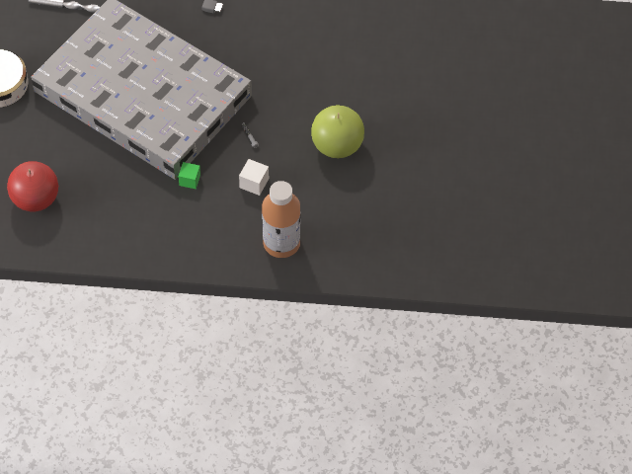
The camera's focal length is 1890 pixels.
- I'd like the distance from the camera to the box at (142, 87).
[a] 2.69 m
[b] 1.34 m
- a
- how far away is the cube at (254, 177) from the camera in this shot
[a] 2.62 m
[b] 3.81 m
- a
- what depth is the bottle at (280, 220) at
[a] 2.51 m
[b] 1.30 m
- a
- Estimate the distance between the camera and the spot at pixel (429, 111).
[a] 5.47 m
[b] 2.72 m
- b
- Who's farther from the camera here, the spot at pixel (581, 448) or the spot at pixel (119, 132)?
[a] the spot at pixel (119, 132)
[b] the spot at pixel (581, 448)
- b
